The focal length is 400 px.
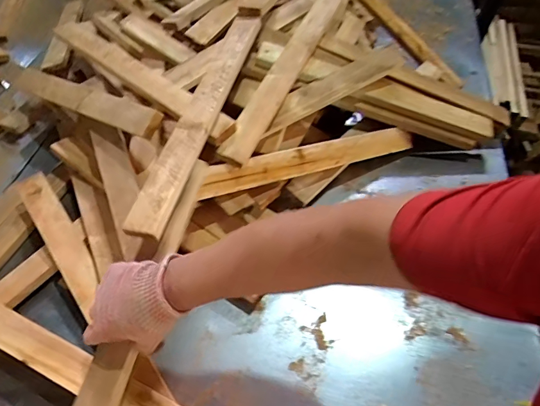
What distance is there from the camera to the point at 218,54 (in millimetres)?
758

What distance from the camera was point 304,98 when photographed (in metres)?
0.802

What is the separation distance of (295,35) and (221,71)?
0.212m

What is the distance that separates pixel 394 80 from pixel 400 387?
62.7cm

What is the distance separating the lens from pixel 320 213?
38.7 cm

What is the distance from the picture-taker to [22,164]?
0.875 m

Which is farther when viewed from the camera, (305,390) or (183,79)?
(183,79)

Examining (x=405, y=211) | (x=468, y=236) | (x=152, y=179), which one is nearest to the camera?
(x=468, y=236)

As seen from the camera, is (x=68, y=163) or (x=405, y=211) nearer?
(x=405, y=211)

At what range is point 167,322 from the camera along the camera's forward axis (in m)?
0.451

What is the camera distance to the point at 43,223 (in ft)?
2.313

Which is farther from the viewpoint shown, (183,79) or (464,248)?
(183,79)

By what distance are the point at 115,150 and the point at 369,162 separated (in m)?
0.511

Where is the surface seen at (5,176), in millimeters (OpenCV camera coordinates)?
(-572, -56, 859)

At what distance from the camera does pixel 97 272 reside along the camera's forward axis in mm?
651

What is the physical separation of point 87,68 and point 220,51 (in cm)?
43.2

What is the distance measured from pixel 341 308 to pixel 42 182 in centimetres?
59.7

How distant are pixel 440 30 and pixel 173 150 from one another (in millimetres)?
1043

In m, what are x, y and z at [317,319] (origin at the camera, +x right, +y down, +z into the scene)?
(0.078, 0.193, 0.660)

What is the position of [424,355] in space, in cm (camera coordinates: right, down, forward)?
(24.1, 23.8, 62.0)

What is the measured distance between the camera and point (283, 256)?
39.1 centimetres

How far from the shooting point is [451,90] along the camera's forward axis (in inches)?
37.13

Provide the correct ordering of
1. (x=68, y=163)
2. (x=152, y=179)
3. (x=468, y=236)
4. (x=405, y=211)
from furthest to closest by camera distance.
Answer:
(x=68, y=163) → (x=152, y=179) → (x=405, y=211) → (x=468, y=236)
